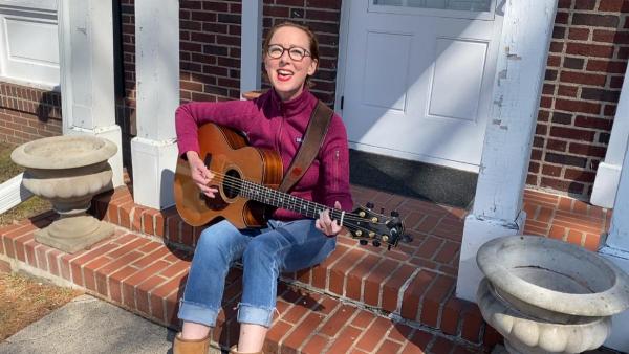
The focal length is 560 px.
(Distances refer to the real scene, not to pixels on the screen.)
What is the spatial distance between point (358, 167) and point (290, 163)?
181 centimetres

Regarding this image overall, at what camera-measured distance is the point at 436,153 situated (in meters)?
4.19

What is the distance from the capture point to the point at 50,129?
5.48 metres

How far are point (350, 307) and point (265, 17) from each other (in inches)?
107

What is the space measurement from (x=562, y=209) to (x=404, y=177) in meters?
1.06

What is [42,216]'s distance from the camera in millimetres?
3457

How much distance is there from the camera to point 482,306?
201cm

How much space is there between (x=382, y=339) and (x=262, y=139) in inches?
40.2

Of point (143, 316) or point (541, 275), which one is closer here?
point (541, 275)

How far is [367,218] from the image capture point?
78.2 inches

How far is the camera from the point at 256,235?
2488mm

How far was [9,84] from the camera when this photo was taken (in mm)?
5594

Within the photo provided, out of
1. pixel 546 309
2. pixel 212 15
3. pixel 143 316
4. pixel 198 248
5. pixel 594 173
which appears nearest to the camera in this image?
pixel 546 309

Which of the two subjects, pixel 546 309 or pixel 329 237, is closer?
pixel 546 309

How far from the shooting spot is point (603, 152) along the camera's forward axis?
3.42m

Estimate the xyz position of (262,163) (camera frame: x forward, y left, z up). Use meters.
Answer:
(2.35, 0.22, 0.06)

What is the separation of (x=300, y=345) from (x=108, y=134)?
77.6 inches

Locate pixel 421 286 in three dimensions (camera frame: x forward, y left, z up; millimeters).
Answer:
(2510, -484, -493)

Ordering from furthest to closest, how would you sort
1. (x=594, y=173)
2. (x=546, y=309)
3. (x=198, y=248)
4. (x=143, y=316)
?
(x=594, y=173) → (x=143, y=316) → (x=198, y=248) → (x=546, y=309)

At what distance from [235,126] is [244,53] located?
81.3 inches

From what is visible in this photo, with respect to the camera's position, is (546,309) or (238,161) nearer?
(546,309)

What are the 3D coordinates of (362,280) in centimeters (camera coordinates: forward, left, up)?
(256, -22, -47)

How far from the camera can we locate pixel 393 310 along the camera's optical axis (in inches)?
99.2
